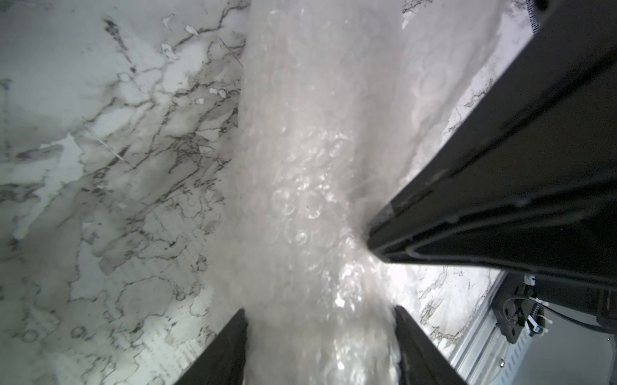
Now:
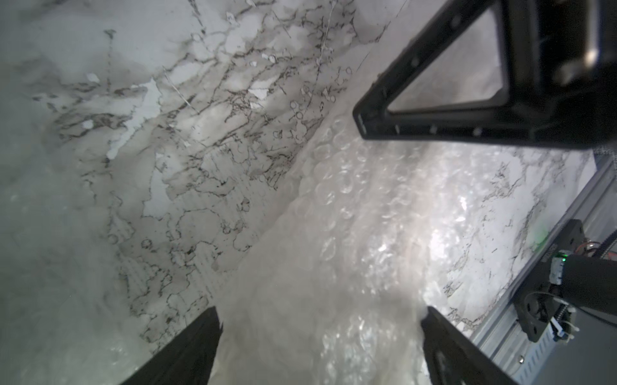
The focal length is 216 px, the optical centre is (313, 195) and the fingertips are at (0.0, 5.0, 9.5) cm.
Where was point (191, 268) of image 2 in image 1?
[140, 347]
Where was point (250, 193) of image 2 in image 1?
[207, 249]
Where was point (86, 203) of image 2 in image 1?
out of view
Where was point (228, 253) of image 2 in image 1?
[185, 321]
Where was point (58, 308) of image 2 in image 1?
out of view
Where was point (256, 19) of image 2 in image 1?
[200, 49]
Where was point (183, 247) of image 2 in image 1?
[128, 326]
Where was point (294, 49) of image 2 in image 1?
[247, 79]
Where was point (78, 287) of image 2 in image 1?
out of view
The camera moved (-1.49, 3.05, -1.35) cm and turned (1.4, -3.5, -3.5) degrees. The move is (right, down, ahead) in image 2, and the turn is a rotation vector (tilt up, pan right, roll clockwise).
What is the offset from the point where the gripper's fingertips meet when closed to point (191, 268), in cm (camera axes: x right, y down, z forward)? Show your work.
Same point in image 1: (140, 347)
Lens distortion: small
Without the rotation = (140, 347) rotated by (-1.4, 3.5, 3.5) degrees = (149, 337)
Shift in y = 337 - 268 = 69 px
Pixels from centre = 337 - 195 = 142 px
Depth = (focal length * move down - pixels from centre * move ahead) / shift = (216 * 3.05 - 142 * (-1.35)) / 69 = (658.8 - (-191.7)) / 69 = 850.5 / 69 = 12.3 cm
Right of the camera ~ -7.0 cm
Down from the camera ~ 3.9 cm
Offset = (right, down, depth) - fingertips = (-7.0, 3.9, 12.3) - (0.0, 5.0, 9.5) = (-7.0, -1.1, 2.8) cm
Between the fingers? no
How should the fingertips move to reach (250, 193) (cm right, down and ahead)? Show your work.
Same point in image 1: (207, 249)
Lens distortion: small
Without the rotation = (207, 249) rotated by (-1.4, 3.5, 3.5) degrees = (219, 247)
Shift in y = 247 - 193 = 54 px
Pixels from centre = 247 - 195 = 52 px
Depth = (focal length * move down - pixels from centre * move ahead) / shift = (216 * 3.05 - 52 * (-1.35)) / 54 = (658.8 - (-70.2)) / 54 = 729 / 54 = 13.5 cm
Right of the camera = (x - centre x) * depth / focal length = (250 - 313) * 13.5 / 216 = -3.9 cm
Down from the camera = (y - centre y) * depth / focal length = (193 - 195) * 13.5 / 216 = -0.1 cm
Offset = (right, down, depth) - fingertips = (-3.9, -0.1, 13.5) - (0.0, 5.0, 9.5) = (-3.9, -5.1, 4.0) cm
Between the fingers? no
